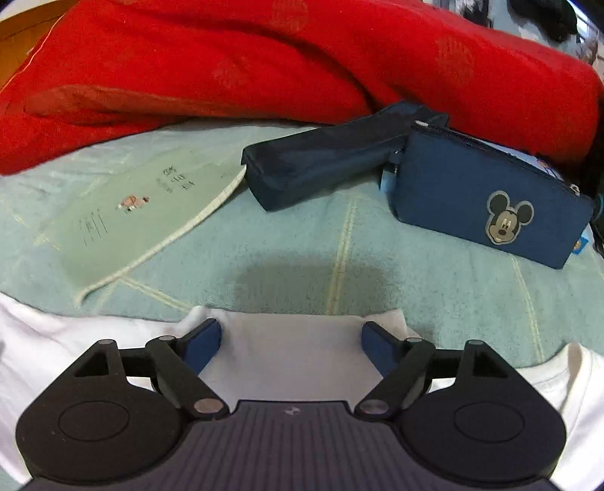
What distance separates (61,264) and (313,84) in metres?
0.332

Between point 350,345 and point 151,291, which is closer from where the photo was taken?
point 350,345

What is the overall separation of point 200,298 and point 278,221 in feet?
0.288

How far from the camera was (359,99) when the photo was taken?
29.9 cm

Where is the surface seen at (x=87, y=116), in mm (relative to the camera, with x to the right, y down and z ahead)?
(-335, -232, 320)

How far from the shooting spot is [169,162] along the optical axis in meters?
0.299

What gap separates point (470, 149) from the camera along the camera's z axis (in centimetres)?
16.7

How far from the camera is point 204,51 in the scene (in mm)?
288

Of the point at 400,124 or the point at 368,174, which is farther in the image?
the point at 368,174

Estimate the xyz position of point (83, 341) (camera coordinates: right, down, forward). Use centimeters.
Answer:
(-13.8, 5.4, 14.2)

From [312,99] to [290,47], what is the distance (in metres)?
0.076

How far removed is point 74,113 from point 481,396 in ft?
1.799

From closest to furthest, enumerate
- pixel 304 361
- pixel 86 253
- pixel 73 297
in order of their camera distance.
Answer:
pixel 304 361
pixel 73 297
pixel 86 253

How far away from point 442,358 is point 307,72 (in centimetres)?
32.7

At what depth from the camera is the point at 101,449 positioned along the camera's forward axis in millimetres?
35

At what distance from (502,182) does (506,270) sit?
0.073m

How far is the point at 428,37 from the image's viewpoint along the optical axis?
0.215 metres

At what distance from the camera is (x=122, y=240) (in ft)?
0.691

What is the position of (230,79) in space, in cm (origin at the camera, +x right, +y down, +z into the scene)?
(-7.8, -22.4, 29.2)

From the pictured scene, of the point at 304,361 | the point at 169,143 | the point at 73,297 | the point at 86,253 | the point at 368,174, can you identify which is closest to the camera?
the point at 304,361

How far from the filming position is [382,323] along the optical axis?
0.151m

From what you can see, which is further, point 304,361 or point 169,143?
point 169,143

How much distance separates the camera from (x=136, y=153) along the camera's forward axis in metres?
0.329
